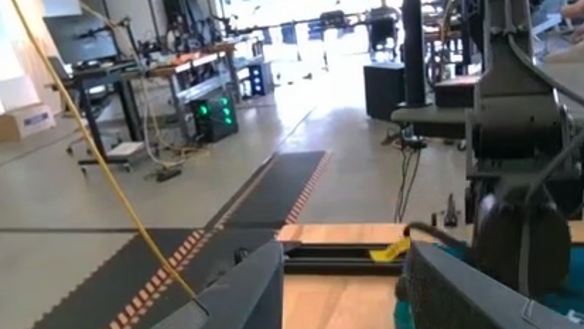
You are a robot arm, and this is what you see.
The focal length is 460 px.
- Which of the point at [269, 76] and the point at [62, 232] is at the greater distance from the camera?
- the point at [269, 76]
- What is the Euclidean distance between the point at [156, 222] and the point at [269, 76]?
- 10.3 feet
- Distance of the point at [349, 164] from the lens?
- 11.9 feet
- Q: distance between the point at [349, 164] and the point at [62, 232]?
- 7.1 feet
- need distance the point at [272, 85] to the point at [69, 270]
- 12.2 feet
- From this vantage point, how far off is the point at [272, 85]?
- 19.1 feet
